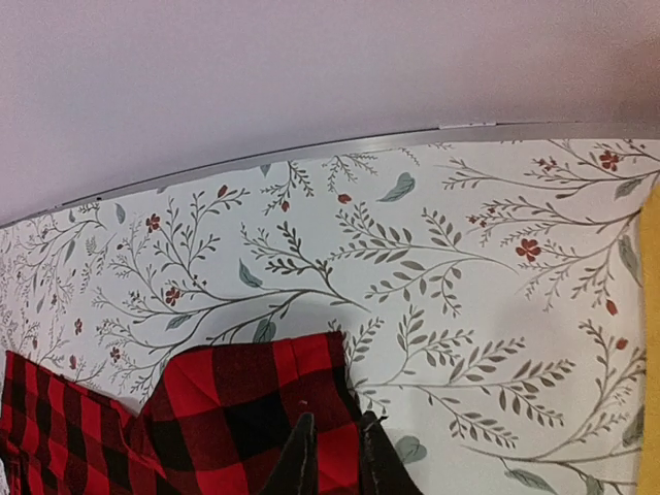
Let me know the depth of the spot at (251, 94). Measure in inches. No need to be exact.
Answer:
8 in, roughly.
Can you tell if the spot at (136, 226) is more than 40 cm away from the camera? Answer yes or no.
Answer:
no
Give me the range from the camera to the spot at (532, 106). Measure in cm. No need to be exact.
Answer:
Somewhere near 20 cm.
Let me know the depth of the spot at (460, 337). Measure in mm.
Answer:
The spot at (460, 337) sits about 189 mm away.
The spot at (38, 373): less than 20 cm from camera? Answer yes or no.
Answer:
no
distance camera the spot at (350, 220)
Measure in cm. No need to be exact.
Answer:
It's 23 cm away.
